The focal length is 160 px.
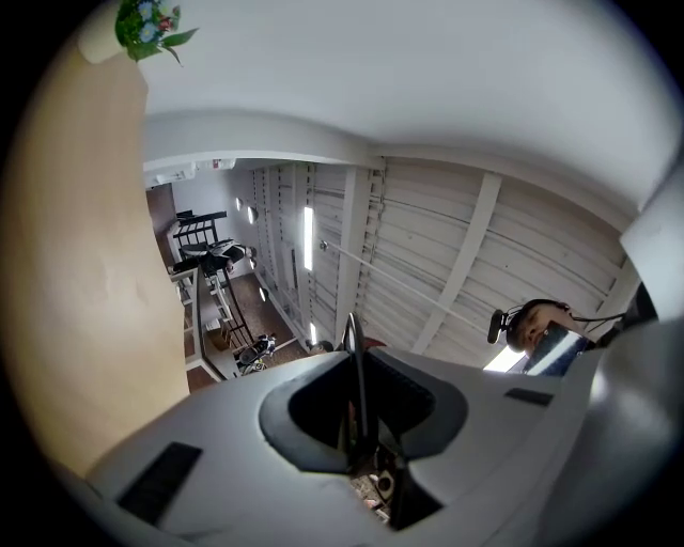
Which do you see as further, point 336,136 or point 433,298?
point 433,298

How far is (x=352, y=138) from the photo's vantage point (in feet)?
4.459

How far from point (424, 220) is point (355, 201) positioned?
976mm

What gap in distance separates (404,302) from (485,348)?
4.489 feet

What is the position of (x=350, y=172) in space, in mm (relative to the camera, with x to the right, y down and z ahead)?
(-59, -1308, 1988)

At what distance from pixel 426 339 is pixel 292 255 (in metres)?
3.812

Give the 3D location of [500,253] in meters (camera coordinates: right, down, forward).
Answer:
(1.550, -0.159, 1.351)

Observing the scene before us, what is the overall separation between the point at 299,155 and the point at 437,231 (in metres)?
1.694

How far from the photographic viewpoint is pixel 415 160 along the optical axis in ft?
5.495

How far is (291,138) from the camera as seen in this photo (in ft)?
3.334

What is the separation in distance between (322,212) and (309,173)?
3.165 ft

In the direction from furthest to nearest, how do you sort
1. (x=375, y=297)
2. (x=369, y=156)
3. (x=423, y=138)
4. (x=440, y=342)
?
(x=375, y=297)
(x=440, y=342)
(x=369, y=156)
(x=423, y=138)

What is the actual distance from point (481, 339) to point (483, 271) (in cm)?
94.7

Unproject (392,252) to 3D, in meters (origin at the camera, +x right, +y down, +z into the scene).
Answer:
(0.575, -0.242, 2.357)

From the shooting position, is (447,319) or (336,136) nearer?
(336,136)

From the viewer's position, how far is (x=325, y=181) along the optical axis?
290.3cm

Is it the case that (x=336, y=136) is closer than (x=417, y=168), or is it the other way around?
(x=336, y=136)

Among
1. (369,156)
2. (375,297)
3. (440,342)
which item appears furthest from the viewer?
(375,297)

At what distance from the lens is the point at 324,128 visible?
1.128 meters

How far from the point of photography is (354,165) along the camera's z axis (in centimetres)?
178.7

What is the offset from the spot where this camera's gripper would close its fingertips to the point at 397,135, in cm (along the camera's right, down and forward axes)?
(35.6, -119.9, 100.6)

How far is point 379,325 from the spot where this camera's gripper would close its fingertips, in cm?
317.6

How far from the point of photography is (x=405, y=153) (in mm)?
1354

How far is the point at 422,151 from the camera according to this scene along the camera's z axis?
48.68 inches

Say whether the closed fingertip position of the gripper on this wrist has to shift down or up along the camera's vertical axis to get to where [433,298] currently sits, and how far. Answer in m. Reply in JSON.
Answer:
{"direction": "down", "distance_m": 0.362}

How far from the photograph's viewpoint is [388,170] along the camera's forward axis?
1964mm

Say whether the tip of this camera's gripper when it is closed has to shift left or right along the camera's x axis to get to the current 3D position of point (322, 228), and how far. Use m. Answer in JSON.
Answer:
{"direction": "left", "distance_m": 0.706}
